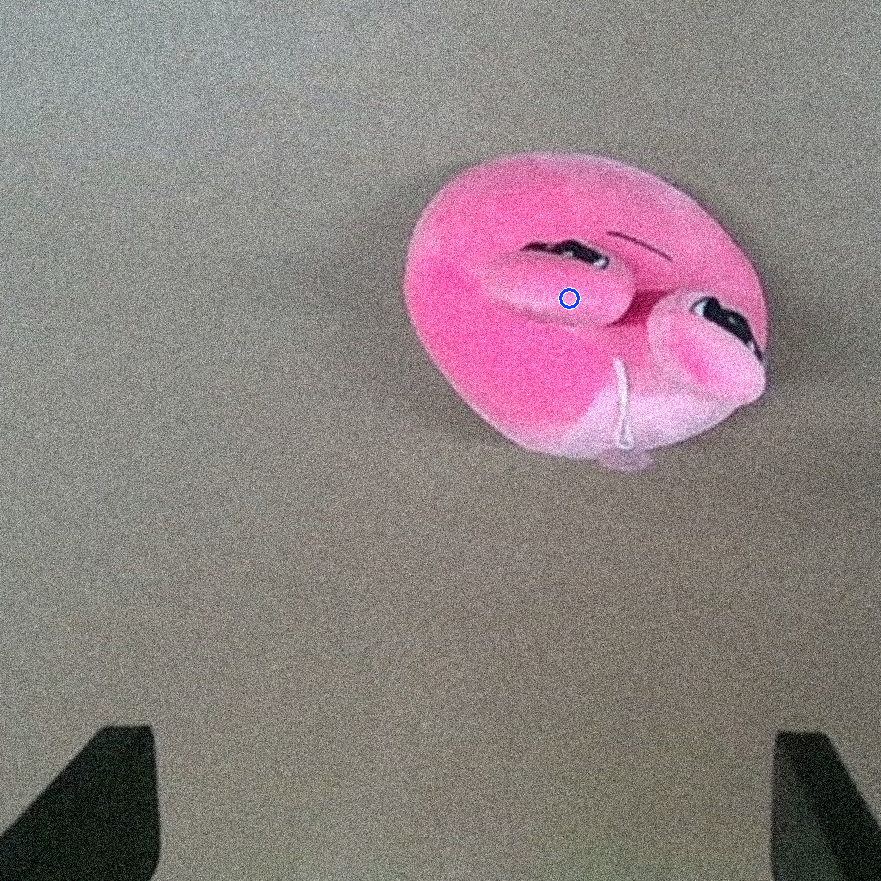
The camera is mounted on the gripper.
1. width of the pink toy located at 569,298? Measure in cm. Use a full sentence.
The span of the pink toy located at 569,298 from edge to edge is 15.0 centimeters.
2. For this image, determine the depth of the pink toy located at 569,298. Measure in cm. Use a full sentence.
The pink toy located at 569,298 lies at roughly 41.8 centimeters from the camera.
